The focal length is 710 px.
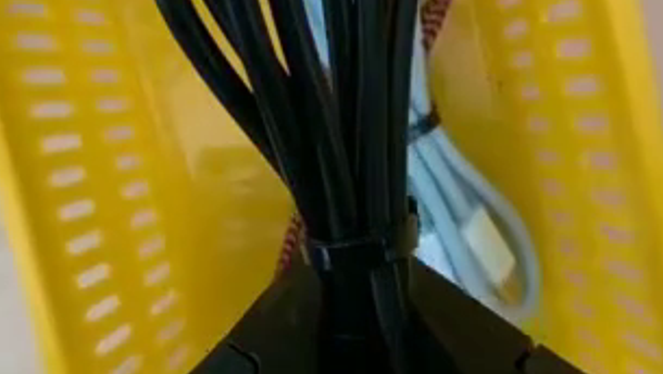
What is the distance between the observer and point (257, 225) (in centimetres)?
17.5

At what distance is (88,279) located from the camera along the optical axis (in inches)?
5.26

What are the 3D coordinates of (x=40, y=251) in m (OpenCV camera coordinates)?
(-0.052, 0.011, 0.121)

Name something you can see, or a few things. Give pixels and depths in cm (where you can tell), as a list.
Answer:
- yellow bin (79, 133): 14.1 cm
- looped black cord (294, 1)

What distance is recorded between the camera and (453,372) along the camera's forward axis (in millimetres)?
70

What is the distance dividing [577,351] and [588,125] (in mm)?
56

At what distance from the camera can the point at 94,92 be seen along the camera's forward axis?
15.0cm

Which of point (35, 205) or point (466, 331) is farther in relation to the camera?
point (35, 205)

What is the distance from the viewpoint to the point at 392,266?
82mm

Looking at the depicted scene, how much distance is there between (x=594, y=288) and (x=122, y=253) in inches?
3.79

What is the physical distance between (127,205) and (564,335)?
4.01 inches

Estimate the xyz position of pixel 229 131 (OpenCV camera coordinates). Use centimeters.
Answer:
(-2.6, -1.4, 17.2)

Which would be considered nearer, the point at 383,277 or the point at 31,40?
the point at 383,277

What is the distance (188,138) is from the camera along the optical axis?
17.3 centimetres

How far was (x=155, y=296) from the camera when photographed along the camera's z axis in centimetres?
15.8

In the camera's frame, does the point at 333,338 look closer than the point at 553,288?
Yes

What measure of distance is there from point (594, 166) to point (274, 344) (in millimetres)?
81

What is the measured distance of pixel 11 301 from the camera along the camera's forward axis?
18.3cm
